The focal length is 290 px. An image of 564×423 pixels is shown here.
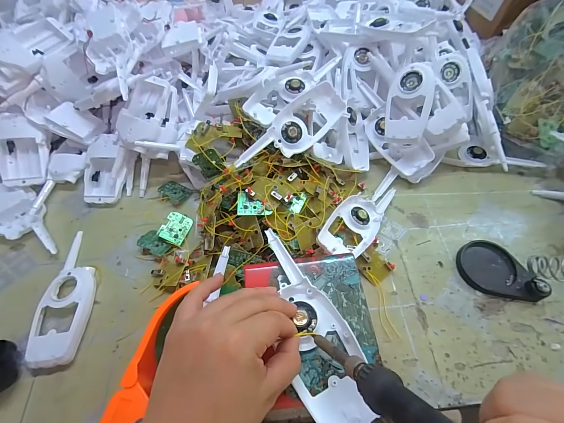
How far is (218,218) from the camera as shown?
37.1cm

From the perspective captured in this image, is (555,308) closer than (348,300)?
No

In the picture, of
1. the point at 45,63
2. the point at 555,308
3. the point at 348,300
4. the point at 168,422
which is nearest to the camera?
the point at 168,422

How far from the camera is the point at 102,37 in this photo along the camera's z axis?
1.340 feet

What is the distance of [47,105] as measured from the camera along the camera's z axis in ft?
1.42

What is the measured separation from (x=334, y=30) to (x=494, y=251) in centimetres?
40.9

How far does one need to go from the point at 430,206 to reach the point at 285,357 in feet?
1.03

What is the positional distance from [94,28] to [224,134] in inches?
9.49

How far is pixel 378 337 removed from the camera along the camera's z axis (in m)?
0.32

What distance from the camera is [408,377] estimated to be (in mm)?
302

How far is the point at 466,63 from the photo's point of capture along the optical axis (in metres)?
0.44

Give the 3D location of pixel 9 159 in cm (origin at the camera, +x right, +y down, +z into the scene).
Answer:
(-39.5, -7.5, 41.9)

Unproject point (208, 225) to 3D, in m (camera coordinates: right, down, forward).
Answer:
(-0.093, 0.018, 0.364)

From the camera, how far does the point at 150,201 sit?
0.43 m

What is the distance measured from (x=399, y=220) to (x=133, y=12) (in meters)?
0.49

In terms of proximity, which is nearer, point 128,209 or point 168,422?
point 168,422

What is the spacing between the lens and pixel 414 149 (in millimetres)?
423

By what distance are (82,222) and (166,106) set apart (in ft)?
0.68

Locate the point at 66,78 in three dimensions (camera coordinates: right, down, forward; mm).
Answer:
(-319, -198, 429)

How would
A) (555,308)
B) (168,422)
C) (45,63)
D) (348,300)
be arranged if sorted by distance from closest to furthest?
(168,422), (348,300), (555,308), (45,63)

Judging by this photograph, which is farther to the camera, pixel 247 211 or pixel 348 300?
pixel 247 211

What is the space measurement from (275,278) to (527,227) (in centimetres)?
36.1

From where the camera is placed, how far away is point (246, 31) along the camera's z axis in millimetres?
541
